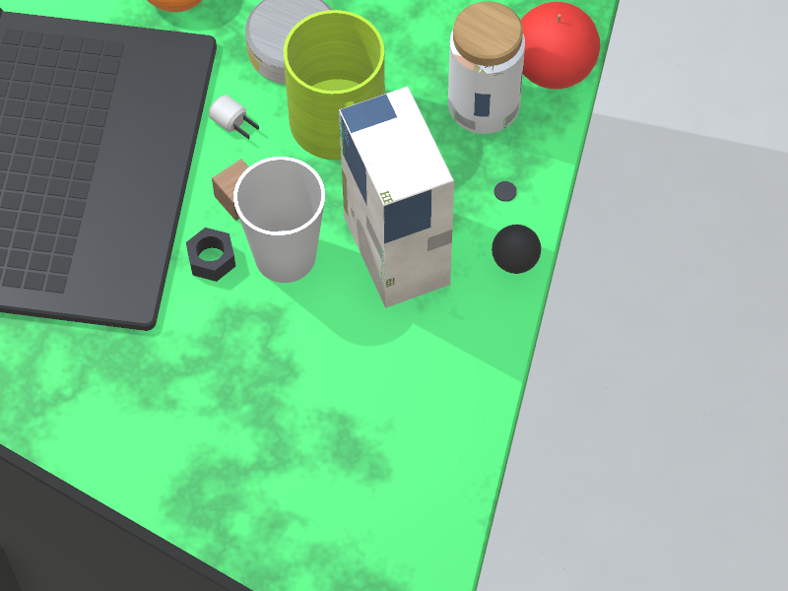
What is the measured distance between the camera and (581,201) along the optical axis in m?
2.71

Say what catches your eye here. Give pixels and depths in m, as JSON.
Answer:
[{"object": "ball", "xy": [516, 248], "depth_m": 1.908}, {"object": "jar", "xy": [486, 67], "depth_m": 1.917}]

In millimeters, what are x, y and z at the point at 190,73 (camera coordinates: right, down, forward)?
(-185, -202, 2029)

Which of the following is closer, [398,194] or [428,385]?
[398,194]

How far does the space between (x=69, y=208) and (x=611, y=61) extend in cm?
103.3

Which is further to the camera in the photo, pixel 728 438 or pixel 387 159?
pixel 728 438

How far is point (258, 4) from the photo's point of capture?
2040 millimetres

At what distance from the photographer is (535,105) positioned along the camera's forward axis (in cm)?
202.4

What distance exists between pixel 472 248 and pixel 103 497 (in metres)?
0.39

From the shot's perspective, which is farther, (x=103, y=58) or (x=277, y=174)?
(x=103, y=58)

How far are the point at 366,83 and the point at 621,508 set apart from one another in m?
0.79

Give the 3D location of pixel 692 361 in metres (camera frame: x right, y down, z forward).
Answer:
(0.349, 0.076, 2.603)

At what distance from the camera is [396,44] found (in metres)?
2.06

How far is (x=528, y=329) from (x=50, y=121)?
471 mm

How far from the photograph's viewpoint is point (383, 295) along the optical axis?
1.91 m

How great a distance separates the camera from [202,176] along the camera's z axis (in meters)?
1.99

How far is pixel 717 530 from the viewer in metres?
2.50

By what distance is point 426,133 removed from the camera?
180.4cm
